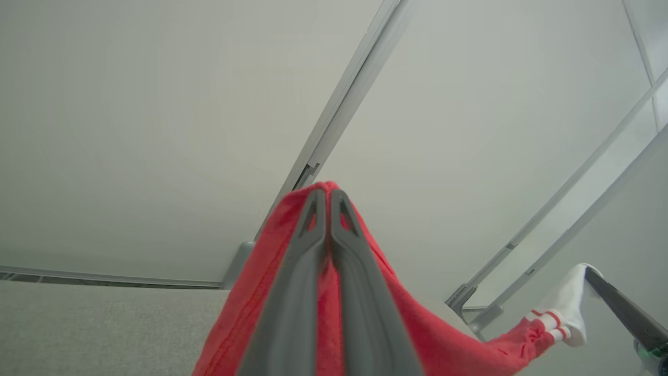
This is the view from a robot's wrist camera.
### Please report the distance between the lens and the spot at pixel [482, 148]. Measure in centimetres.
Approximately 75.9 cm

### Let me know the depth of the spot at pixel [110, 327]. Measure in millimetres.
Approximately 264 mm

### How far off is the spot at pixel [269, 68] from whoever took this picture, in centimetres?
Approximately 45.9 cm

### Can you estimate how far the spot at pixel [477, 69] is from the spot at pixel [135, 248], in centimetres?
Approximately 88.8 cm

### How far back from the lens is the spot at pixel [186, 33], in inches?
Approximately 15.5 in

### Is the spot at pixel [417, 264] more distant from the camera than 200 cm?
No

